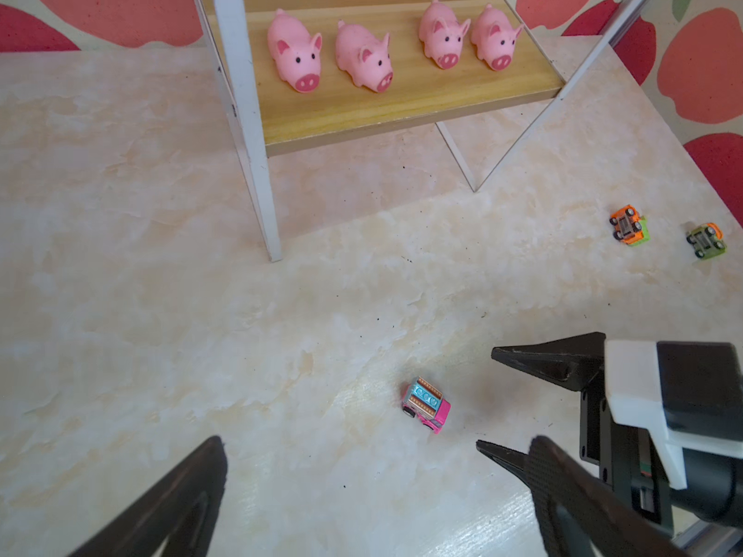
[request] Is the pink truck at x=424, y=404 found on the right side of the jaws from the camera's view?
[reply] Yes.
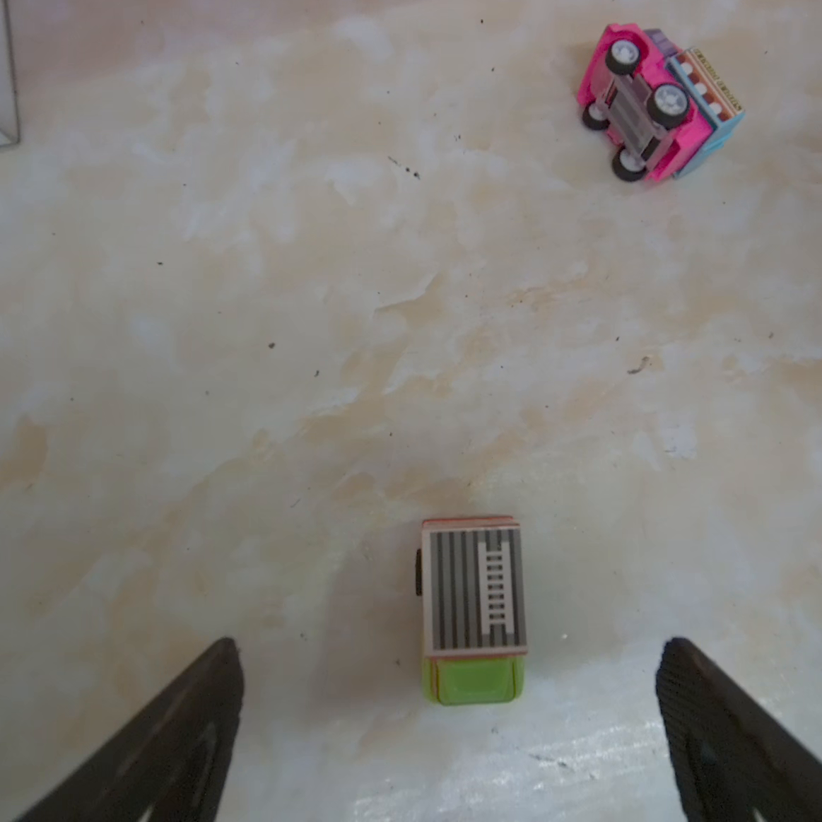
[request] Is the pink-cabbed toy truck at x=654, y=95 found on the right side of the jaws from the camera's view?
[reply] Yes.
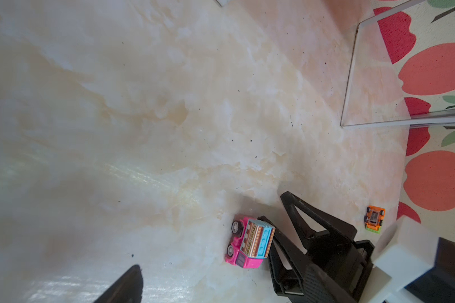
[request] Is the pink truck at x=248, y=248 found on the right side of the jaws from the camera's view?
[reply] Yes.
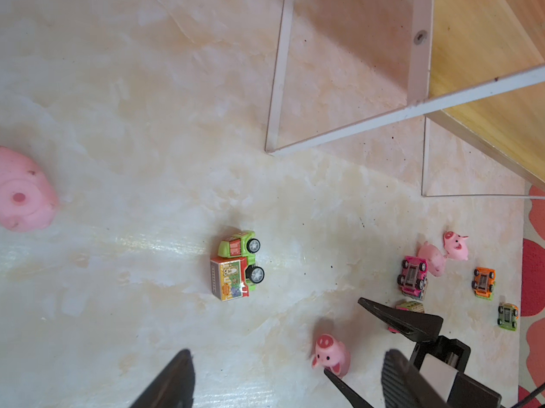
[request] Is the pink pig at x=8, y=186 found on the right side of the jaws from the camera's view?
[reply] No.
